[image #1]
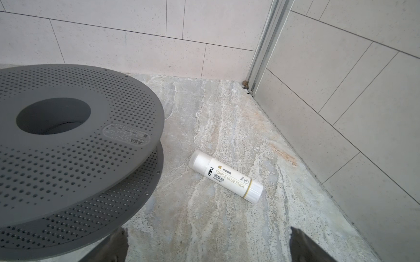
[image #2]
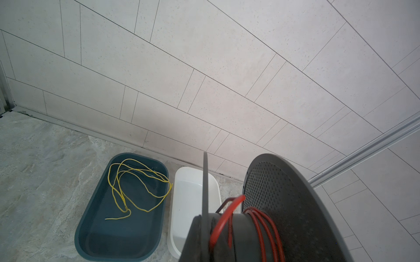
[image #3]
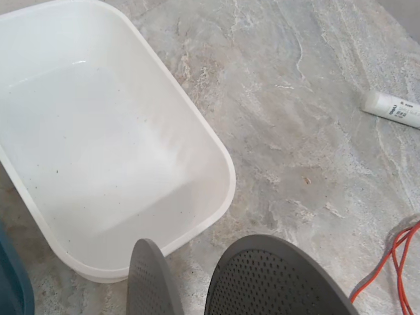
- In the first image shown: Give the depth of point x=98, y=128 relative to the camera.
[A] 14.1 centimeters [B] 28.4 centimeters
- A
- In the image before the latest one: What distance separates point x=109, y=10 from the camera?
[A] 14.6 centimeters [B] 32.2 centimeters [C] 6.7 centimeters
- B
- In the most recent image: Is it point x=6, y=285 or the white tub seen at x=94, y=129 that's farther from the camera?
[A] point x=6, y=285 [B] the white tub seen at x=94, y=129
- B
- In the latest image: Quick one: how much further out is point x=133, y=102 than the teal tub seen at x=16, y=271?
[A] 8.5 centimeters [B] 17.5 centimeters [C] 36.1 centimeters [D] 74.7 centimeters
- B
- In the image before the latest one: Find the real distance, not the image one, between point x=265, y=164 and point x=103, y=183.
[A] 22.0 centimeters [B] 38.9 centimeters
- B
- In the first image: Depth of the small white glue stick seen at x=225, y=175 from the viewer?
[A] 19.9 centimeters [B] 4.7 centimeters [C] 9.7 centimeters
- A
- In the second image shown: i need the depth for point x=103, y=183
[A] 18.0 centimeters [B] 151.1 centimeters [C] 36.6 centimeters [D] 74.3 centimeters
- C
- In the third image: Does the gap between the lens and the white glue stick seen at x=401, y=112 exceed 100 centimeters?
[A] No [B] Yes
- A
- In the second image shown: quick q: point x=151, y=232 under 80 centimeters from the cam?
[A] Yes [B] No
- A
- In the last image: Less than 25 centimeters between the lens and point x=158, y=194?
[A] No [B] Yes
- A
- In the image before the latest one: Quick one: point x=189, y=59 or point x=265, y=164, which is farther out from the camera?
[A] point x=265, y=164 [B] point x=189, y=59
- B
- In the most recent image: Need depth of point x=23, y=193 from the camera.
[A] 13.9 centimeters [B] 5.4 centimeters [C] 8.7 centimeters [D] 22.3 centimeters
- D
